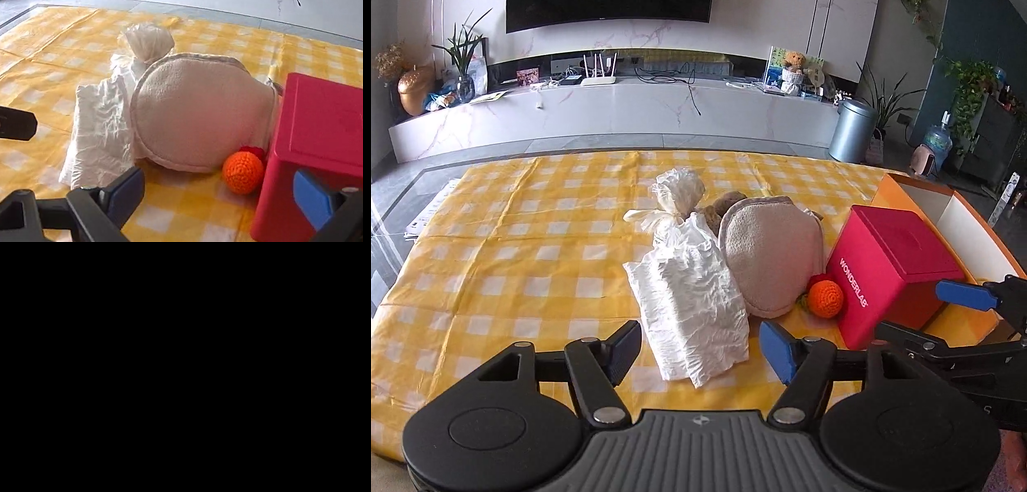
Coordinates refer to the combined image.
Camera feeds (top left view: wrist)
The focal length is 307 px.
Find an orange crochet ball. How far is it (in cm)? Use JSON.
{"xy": [243, 172], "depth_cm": 27.9}
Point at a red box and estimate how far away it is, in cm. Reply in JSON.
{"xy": [339, 135], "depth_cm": 21.5}
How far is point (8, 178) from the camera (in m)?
0.278
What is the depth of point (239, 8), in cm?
176.9
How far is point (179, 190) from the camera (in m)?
0.303
